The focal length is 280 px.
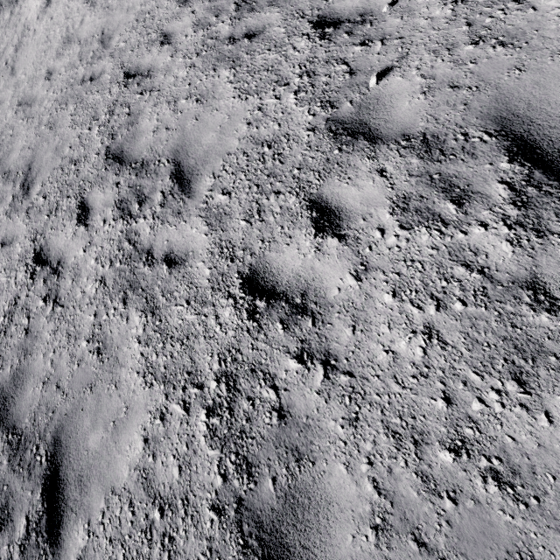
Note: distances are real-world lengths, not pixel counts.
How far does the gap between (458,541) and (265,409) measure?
62.5 inches

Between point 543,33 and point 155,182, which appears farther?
point 155,182

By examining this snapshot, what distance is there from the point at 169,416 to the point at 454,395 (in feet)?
8.61

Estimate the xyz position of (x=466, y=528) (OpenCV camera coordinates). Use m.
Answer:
(1.23, 1.64, 1.85)

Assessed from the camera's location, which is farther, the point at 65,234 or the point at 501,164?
the point at 65,234

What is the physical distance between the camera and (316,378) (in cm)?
251

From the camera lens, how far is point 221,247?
3402 mm

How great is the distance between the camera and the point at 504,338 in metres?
2.13

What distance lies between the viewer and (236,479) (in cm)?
243

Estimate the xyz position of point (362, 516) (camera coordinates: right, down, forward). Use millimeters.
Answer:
(606, 1734, 2051)

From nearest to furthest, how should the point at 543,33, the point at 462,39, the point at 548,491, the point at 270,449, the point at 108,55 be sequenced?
the point at 548,491 < the point at 270,449 < the point at 543,33 < the point at 462,39 < the point at 108,55

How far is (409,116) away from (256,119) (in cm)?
201

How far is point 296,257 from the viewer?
2.99 metres

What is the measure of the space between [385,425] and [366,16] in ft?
16.8

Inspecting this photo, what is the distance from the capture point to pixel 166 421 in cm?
286

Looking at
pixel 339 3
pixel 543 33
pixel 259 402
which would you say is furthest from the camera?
pixel 339 3

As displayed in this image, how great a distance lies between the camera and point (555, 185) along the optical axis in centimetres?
236

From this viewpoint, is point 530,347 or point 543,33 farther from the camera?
point 543,33

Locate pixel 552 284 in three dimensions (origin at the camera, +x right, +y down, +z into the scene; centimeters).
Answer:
(208, 4, 214)

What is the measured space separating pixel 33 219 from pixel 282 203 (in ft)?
16.2

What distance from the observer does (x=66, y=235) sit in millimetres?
4625

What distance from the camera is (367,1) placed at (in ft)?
13.1

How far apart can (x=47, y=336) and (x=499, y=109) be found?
6.10 metres
